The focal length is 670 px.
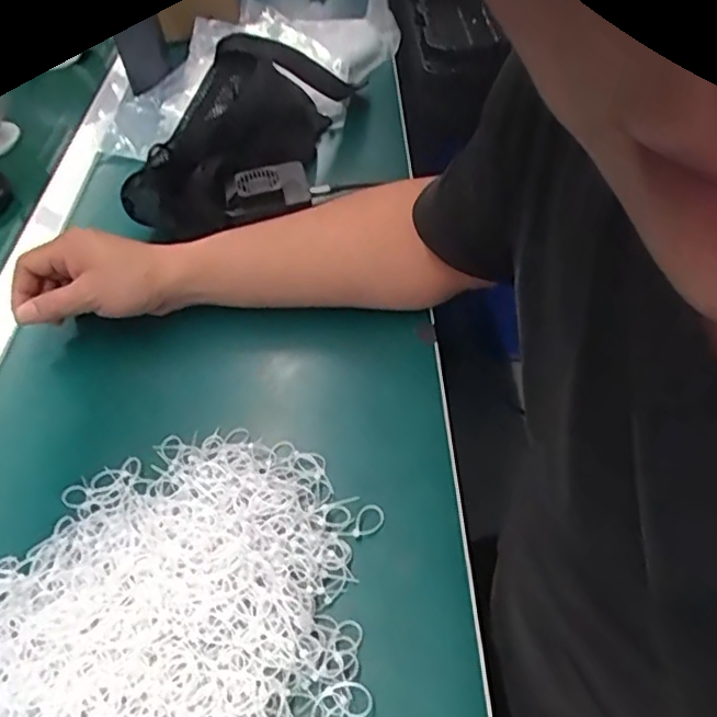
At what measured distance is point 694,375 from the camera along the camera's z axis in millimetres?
214

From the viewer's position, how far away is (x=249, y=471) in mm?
424

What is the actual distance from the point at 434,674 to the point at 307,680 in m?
0.07

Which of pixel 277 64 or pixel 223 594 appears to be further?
pixel 277 64

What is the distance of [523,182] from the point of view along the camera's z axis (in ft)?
1.05

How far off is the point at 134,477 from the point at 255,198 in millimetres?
278

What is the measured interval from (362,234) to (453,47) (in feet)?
2.04

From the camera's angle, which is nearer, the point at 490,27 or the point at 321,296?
the point at 321,296

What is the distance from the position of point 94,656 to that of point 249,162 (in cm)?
44.4

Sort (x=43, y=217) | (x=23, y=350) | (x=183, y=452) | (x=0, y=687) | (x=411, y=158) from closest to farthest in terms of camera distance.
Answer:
(x=0, y=687), (x=183, y=452), (x=23, y=350), (x=43, y=217), (x=411, y=158)

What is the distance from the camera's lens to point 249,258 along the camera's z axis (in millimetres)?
510

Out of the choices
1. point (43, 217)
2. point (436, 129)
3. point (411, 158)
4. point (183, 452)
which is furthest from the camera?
point (436, 129)

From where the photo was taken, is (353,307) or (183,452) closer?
(183,452)

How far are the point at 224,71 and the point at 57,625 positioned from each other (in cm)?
55.2

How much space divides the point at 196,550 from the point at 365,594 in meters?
0.10

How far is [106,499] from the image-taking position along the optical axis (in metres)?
0.42

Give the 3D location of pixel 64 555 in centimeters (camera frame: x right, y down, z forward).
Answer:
(-17.1, 11.4, 38.9)

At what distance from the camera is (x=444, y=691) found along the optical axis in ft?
1.11

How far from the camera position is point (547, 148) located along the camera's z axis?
0.970ft

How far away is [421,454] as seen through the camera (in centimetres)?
45.0

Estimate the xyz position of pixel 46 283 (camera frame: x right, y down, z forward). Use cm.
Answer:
(-23.5, -5.7, 50.5)

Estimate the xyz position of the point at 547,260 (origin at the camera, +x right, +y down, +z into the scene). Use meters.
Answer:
(0.087, -0.045, 0.307)

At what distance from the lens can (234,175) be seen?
2.010ft
